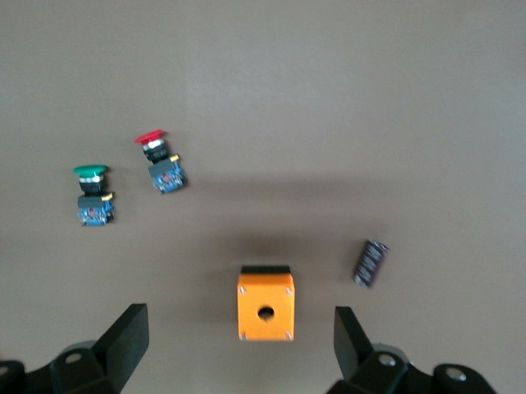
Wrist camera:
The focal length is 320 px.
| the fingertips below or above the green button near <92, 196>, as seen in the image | below |
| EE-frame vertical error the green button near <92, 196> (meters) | 0.033 up |
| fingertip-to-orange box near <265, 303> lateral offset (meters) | 0.013 right |
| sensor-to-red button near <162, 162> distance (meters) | 0.403 |
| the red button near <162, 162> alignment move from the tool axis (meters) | 0.117 left / 0.076 up |
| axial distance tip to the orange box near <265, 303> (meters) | 0.235 |
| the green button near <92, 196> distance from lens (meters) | 0.411 |
